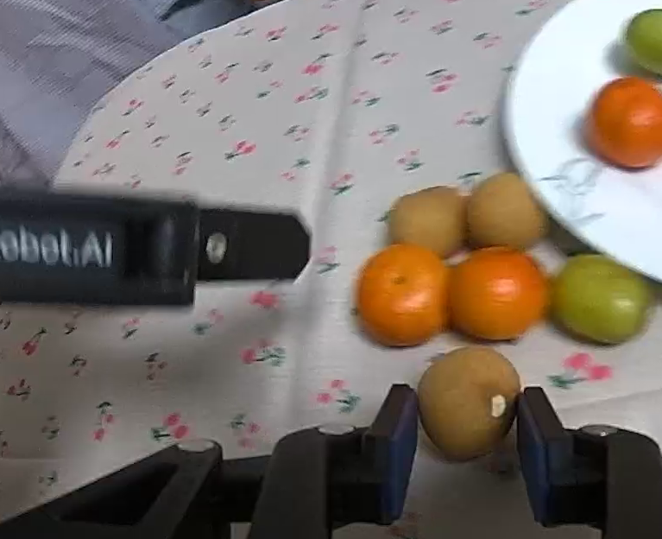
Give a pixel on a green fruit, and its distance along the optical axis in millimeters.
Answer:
[600,297], 168 millimeters

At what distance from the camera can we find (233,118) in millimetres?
356

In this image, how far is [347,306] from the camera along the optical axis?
9.25 inches

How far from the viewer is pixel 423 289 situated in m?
0.20

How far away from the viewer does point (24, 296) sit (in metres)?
0.10

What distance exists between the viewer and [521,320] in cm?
18.0

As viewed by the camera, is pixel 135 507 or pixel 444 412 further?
pixel 444 412

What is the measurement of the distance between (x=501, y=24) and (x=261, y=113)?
0.14 m

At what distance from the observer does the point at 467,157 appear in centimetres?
25.3

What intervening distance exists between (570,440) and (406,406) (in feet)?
0.12

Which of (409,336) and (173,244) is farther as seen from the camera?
(409,336)

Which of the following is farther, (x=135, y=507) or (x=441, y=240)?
(x=441, y=240)

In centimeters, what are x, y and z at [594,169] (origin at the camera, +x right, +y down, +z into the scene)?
(8.9, -3.4, 20.5)

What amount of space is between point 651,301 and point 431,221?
7.8 centimetres

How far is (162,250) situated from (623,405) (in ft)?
0.42

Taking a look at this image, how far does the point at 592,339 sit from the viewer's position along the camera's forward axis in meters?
0.18

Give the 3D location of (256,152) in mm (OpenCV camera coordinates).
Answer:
(-39, -59, 324)

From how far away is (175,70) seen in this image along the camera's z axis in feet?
1.42
